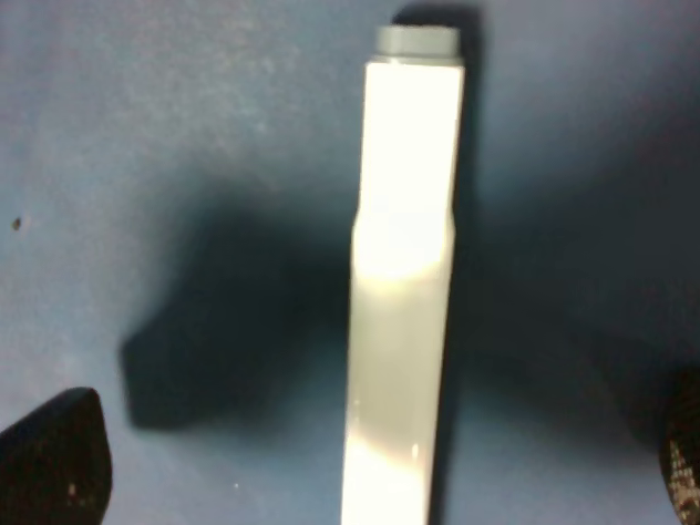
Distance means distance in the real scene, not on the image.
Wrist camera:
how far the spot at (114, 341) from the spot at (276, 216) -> I get 3.9 centimetres.
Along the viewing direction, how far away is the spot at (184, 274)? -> Estimated at 11.5 centimetres.
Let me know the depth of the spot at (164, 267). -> It's 11.4 centimetres away.
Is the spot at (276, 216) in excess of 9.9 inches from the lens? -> no
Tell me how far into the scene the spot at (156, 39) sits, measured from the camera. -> Depth: 10.1 centimetres.
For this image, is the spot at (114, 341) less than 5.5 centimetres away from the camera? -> no
